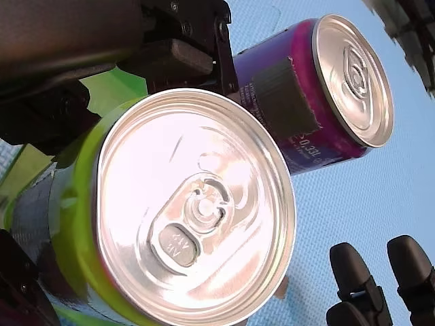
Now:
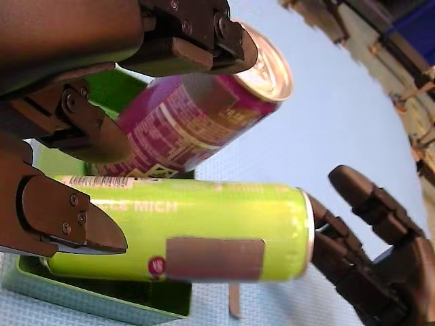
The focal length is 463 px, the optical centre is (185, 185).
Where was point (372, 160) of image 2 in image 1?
[431, 227]
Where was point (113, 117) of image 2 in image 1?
hidden
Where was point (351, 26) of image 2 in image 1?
out of view
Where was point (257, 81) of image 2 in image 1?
[352, 110]
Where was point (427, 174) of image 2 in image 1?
out of view
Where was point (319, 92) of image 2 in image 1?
[401, 138]
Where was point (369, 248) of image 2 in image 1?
[397, 322]
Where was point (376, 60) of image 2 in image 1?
out of view
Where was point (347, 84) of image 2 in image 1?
[430, 138]
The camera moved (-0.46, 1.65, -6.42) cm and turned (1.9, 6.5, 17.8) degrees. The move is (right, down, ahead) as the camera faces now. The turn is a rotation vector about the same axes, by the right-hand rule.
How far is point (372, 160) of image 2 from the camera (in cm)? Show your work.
In image 1: (431, 227)
Lens distortion: too large to triangulate
Depth by eye: about 58.6 cm
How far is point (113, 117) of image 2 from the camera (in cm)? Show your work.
In image 1: hidden, so can't triangulate
Depth by eye: about 33.8 cm
